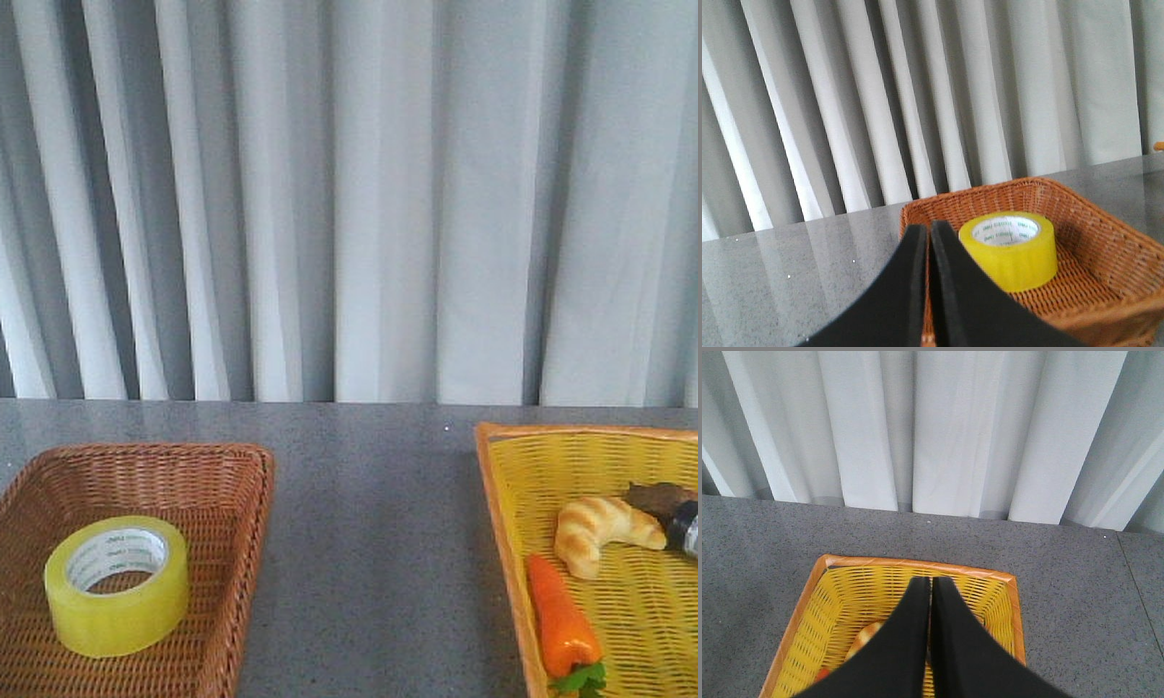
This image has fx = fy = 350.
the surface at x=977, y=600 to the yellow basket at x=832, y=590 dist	8in
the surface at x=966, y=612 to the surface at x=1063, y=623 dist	20in
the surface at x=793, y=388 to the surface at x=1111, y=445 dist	19in
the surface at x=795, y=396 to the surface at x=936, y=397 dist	9in
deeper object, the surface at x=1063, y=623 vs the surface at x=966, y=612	The surface at x=1063, y=623
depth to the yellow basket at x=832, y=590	20in
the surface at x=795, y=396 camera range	21in
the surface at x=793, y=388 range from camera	21in
